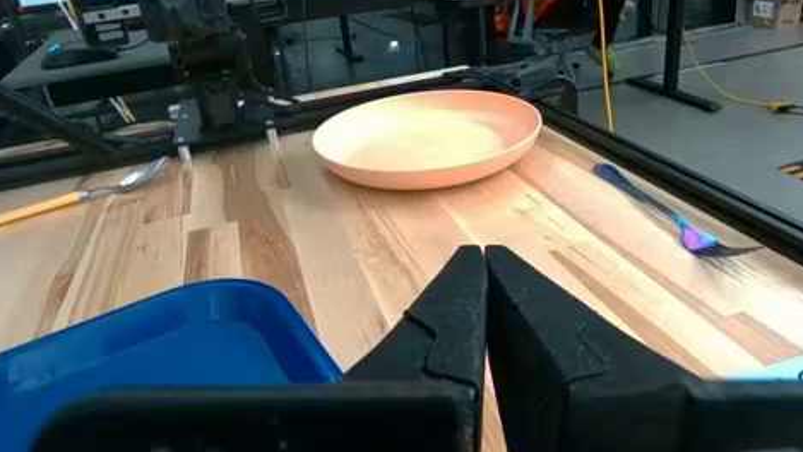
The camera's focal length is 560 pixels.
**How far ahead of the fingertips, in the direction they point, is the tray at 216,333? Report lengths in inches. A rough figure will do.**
8 inches

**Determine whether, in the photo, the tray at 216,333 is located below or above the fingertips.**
Below

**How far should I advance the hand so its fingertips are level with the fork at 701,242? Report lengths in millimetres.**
271 millimetres

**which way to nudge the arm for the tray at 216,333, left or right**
Left

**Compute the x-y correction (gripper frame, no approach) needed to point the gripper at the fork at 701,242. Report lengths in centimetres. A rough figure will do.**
19 centimetres right and 14 centimetres down

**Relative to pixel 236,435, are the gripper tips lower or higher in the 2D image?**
Higher

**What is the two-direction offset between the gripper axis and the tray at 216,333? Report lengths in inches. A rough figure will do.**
6 inches left and 7 inches down

